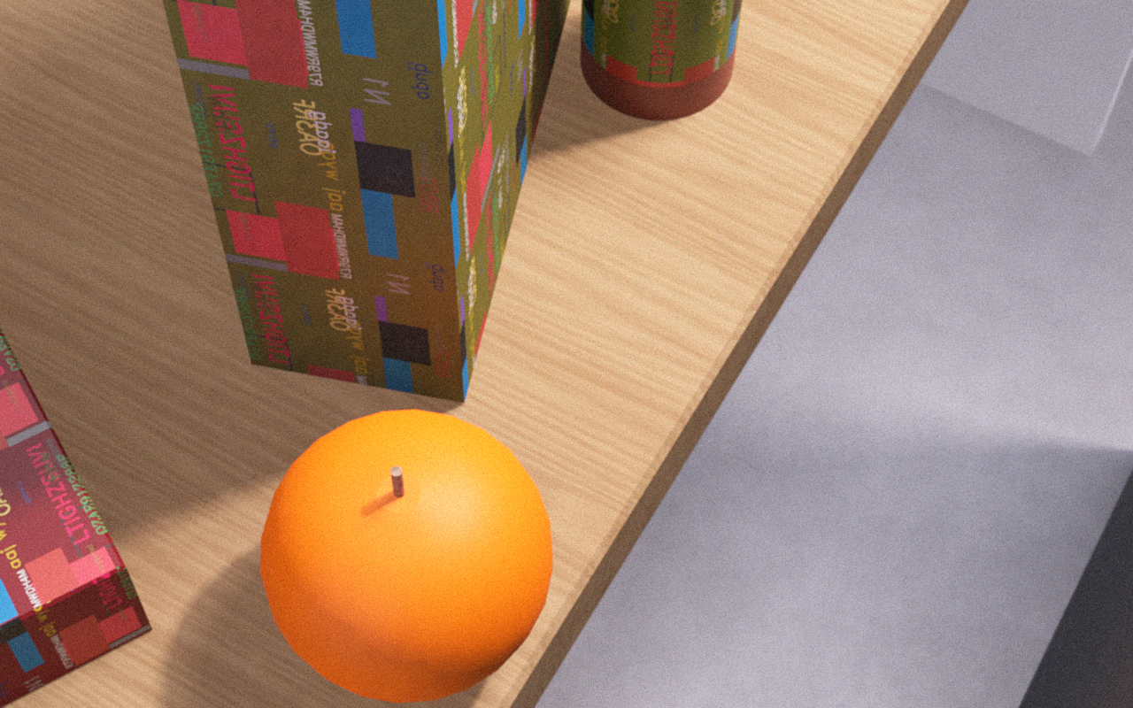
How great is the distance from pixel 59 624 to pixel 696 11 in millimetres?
225

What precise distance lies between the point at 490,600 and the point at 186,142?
19.0 cm

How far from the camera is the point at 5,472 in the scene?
0.457m

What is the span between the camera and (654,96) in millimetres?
549

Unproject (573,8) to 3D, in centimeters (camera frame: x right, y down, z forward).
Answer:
(0.2, -10.1, 58.0)

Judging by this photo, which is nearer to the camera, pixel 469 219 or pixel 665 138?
pixel 469 219

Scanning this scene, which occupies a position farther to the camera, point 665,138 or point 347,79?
point 665,138

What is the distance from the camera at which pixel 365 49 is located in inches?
15.51

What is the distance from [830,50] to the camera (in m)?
0.572

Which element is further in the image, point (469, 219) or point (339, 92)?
point (469, 219)

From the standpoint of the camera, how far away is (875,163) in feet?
4.280

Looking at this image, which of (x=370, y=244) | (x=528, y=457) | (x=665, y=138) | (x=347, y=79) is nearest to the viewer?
(x=347, y=79)

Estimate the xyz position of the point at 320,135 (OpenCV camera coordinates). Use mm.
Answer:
(-52, -47, 422)

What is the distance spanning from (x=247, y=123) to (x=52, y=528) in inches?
4.13

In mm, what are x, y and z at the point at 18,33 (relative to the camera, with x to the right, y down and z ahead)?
(-159, -93, 573)

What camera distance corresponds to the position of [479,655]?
434mm

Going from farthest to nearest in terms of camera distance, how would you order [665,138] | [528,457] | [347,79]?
[665,138], [528,457], [347,79]

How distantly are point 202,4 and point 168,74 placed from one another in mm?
178

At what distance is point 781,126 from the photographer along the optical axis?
0.558 m

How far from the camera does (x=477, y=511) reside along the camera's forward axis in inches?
16.89

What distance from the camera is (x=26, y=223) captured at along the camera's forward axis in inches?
21.17

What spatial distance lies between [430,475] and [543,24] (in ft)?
0.505

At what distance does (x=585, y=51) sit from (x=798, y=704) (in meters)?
0.633
